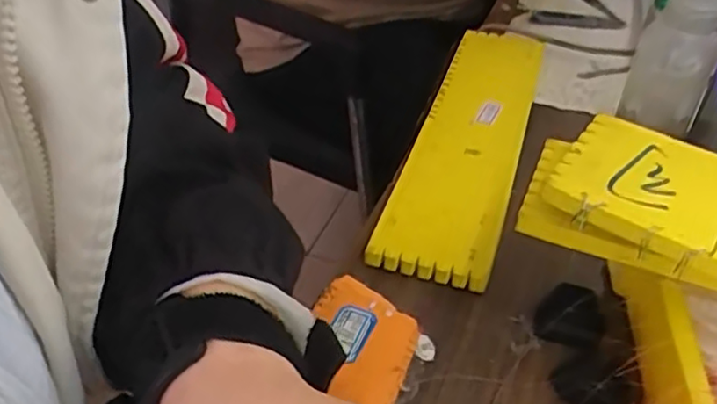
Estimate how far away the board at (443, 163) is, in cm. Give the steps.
Edge pixels: (487, 32), (423, 280)
True size ≈ 21.5 cm
Size in pixels = √((487 - 423)² + (280 - 32)²) = 256 px
Focal length ≈ 670 px
Distance = focal length × true size / size in pixels = 670 × 21.5 / 256 = 56.3 cm
